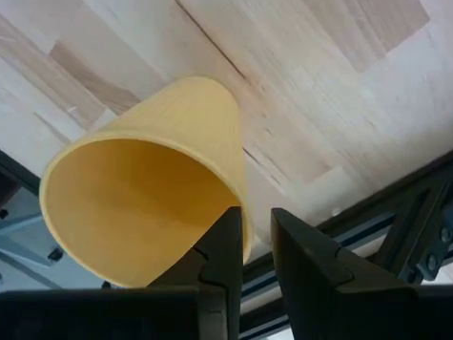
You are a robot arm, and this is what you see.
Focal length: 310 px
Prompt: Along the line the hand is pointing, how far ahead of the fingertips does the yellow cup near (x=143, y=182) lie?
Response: about 6.0 centimetres

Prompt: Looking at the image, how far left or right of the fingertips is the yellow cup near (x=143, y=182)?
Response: 6.0 centimetres left

